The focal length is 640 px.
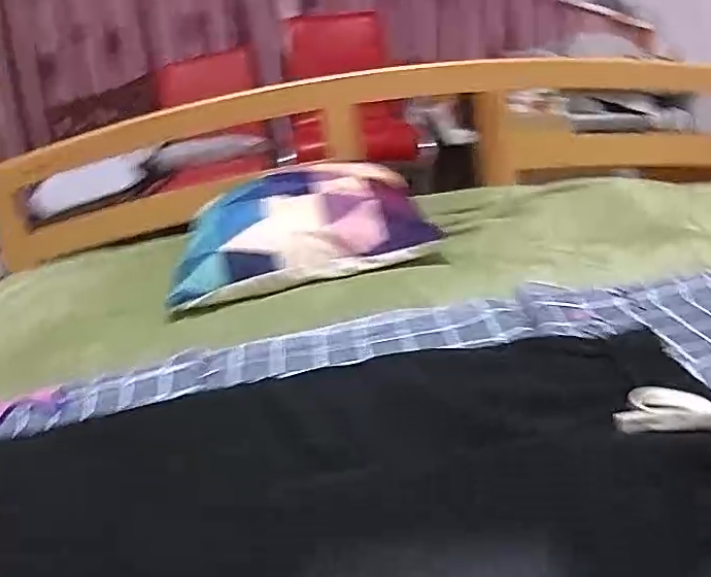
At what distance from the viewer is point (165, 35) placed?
2277 millimetres

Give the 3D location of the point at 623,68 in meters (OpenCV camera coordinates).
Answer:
(0.492, -0.450, 1.097)

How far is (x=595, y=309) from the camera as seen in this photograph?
634 mm

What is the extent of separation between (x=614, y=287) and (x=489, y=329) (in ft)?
0.586

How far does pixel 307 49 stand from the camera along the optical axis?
218.3 cm

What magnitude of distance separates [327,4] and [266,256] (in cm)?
182.8

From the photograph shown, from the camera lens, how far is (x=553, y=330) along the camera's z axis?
0.597 metres

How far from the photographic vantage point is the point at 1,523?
1.388ft

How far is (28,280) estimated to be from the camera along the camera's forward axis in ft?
3.578

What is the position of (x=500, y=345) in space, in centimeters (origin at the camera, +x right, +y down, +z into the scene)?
(13.0, 4.9, 56.3)

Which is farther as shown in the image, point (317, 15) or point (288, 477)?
point (317, 15)

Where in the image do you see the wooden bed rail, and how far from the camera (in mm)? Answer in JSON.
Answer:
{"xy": [573, 78], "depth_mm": 1103}

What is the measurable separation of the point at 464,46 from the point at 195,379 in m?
2.191

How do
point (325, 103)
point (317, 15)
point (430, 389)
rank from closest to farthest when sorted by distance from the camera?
point (430, 389), point (325, 103), point (317, 15)

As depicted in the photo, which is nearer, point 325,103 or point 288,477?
point 288,477

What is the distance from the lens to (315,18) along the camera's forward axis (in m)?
2.193

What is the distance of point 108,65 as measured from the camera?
229.1 cm

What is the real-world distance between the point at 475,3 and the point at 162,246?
1863mm
